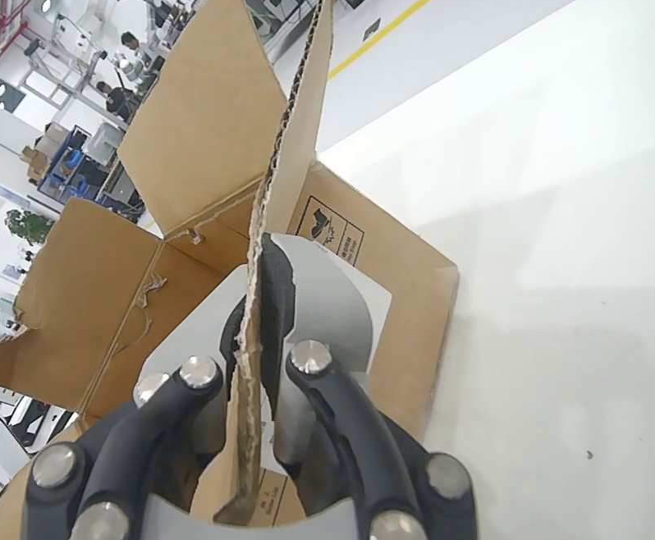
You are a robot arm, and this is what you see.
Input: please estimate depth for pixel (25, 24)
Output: Its depth is about 507.1cm.
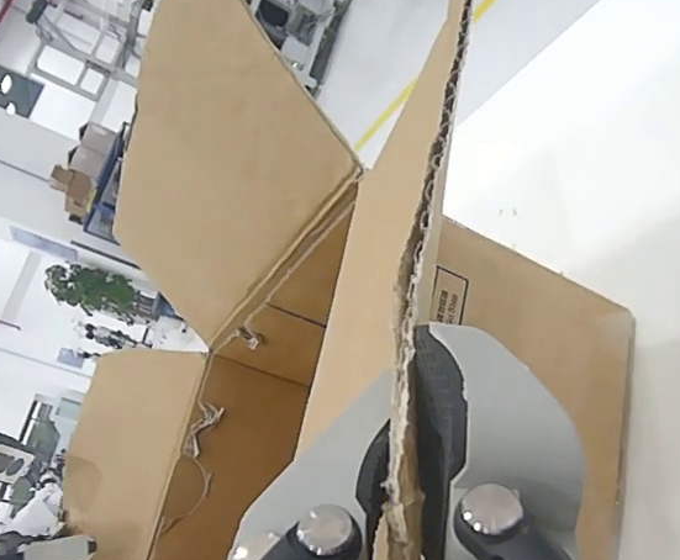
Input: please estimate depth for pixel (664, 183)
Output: Its depth is about 30.4cm.
